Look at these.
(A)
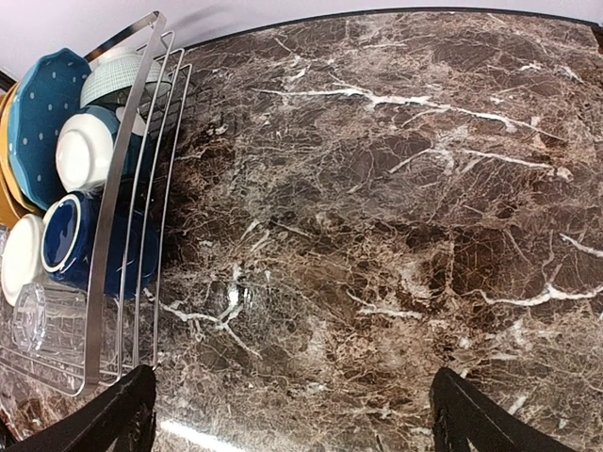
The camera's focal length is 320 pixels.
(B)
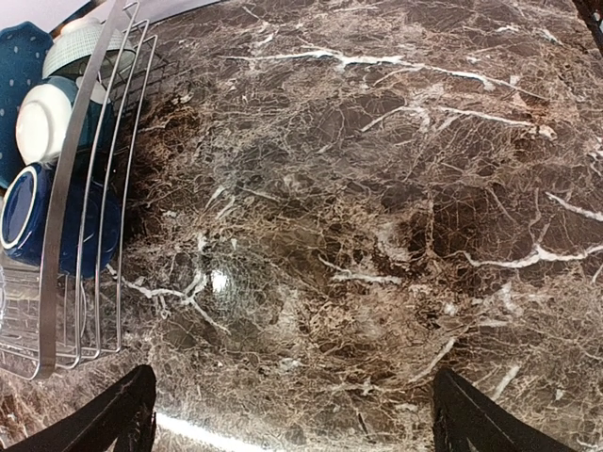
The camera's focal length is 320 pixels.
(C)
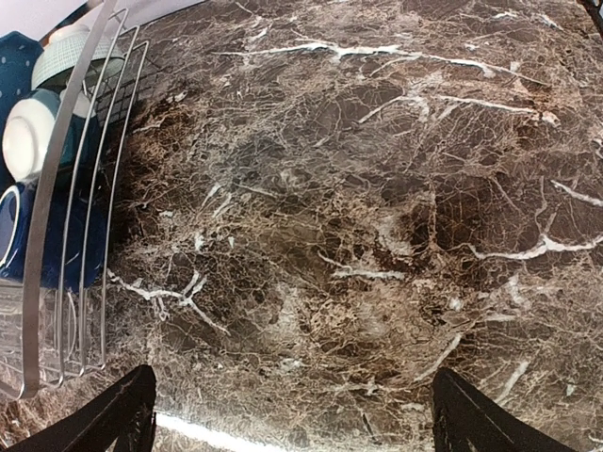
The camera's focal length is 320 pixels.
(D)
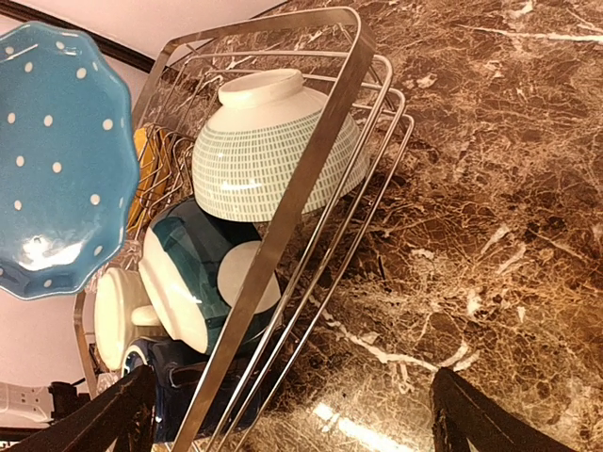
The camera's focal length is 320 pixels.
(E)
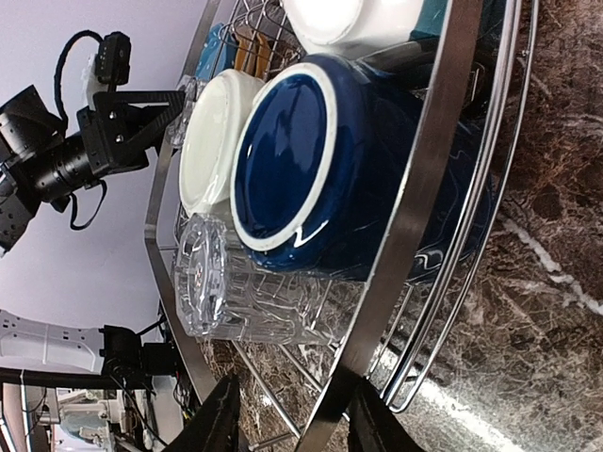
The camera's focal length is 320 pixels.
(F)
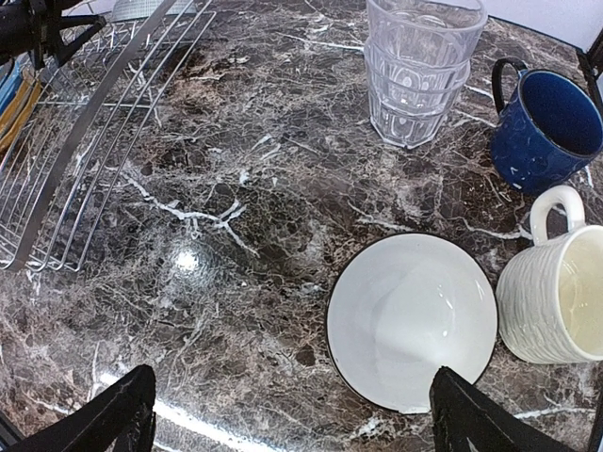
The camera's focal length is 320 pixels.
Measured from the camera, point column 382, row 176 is 28 cm away.
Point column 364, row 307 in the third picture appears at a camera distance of 20 cm.
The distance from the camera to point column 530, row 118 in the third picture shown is 19 cm.
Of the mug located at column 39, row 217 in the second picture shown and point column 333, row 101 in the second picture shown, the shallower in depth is the mug located at column 39, row 217 in the second picture shown.
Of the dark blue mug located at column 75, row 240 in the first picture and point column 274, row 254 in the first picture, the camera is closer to the dark blue mug located at column 75, row 240 in the first picture.
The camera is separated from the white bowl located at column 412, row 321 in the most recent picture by 18 cm.
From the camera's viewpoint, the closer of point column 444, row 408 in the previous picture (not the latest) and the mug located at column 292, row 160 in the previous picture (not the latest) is the mug located at column 292, row 160 in the previous picture (not the latest).
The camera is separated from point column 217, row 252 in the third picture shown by 25 cm.
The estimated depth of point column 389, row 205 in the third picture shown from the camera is 22 cm.
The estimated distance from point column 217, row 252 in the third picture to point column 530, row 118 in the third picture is 27 cm.
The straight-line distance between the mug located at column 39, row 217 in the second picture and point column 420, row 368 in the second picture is 29 cm.
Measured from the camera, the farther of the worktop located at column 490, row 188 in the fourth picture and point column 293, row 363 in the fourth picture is point column 293, row 363 in the fourth picture.
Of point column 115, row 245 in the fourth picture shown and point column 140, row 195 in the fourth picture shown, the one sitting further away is point column 140, row 195 in the fourth picture shown.
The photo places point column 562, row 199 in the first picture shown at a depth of 20 cm.
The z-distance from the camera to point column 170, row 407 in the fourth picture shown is 17 cm.
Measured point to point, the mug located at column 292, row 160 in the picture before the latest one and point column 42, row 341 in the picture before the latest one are 51 cm apart.
